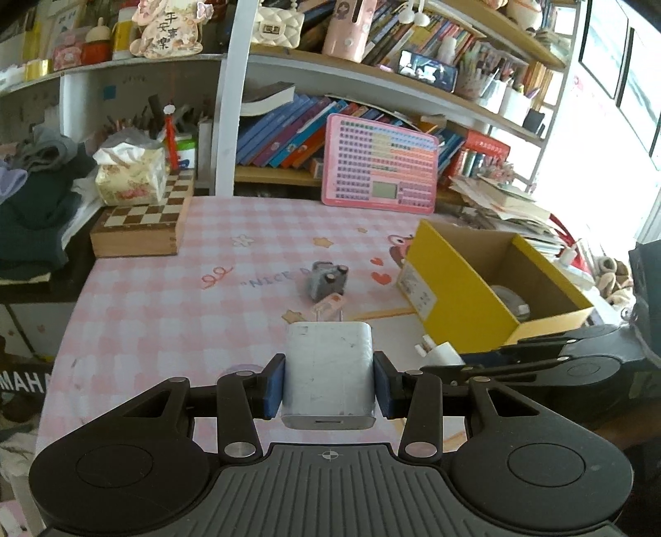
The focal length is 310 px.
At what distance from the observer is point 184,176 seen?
577 mm

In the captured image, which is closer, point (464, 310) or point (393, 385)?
point (393, 385)

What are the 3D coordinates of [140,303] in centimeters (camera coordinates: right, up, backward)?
(-25.0, -2.4, -34.9)

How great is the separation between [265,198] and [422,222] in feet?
1.251

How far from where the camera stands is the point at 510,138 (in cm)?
103.4

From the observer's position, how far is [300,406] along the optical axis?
12.2 cm

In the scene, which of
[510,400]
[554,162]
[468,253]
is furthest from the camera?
[554,162]

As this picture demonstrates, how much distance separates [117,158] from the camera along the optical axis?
39.6 cm

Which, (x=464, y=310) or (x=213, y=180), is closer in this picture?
(x=464, y=310)

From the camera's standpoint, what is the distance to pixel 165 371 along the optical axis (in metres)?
0.285

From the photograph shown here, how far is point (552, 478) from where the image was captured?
0.137 feet

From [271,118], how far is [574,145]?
1609 millimetres

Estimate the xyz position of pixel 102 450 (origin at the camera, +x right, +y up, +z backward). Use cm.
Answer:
(-5.4, -3.8, -4.9)

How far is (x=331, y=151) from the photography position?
66.2 centimetres

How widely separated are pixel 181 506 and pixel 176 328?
335 mm

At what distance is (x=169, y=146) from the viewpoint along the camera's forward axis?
54.7cm

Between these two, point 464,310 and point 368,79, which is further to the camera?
point 368,79

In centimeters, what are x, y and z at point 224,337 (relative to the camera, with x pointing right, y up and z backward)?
(-12.6, -6.1, -34.3)

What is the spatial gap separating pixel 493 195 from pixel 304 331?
831mm

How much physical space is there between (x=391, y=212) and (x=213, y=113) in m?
0.539

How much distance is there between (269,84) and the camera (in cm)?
72.2

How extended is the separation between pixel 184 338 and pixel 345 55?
1.997 feet

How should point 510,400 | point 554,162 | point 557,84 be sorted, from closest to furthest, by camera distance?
point 510,400 → point 557,84 → point 554,162
